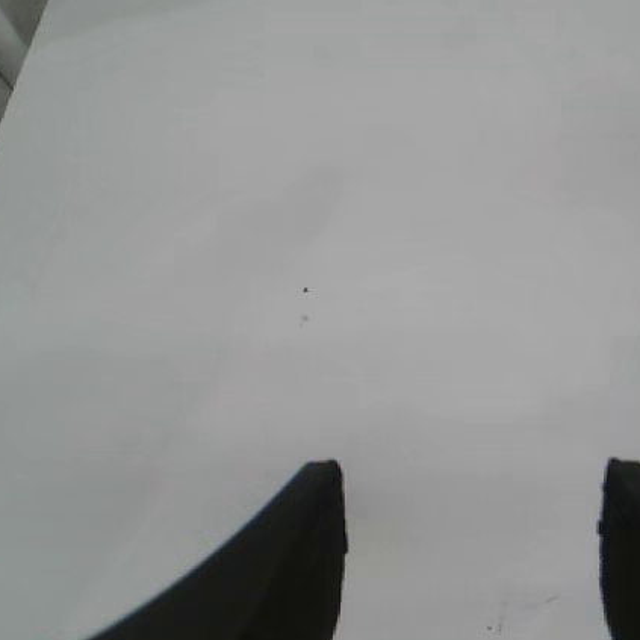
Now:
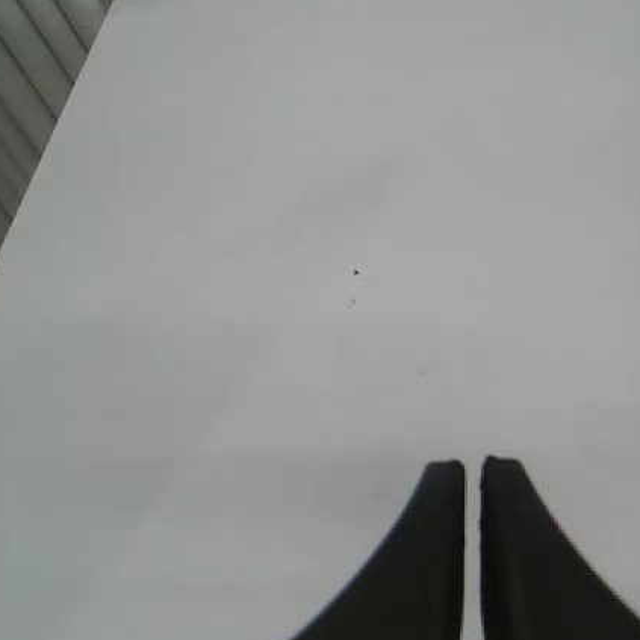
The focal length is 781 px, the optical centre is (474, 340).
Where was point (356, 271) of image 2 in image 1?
[306, 289]
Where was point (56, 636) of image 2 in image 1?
out of view
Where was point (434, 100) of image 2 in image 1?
[371, 112]
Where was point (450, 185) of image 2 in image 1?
[393, 195]
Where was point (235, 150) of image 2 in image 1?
[173, 175]
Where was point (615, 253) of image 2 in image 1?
[561, 250]
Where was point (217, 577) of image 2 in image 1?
hidden
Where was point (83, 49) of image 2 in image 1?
[8, 83]
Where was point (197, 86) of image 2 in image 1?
[129, 114]
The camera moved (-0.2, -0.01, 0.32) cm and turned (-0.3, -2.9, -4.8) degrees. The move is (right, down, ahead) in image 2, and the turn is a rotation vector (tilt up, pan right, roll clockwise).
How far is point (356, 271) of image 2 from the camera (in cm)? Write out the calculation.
Match in image 1: (306, 289)
Lens distortion: small
With the camera's turn undone = (306, 289) rotated by (0.3, 2.9, 4.8) degrees = (352, 273)
Shift in x = 352 - 356 = -4 px, too small to triangulate
Depth ≈ 40.4 cm
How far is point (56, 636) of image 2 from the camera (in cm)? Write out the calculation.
Match in image 1: out of view, so can't triangulate
Depth ≈ 30.8 cm
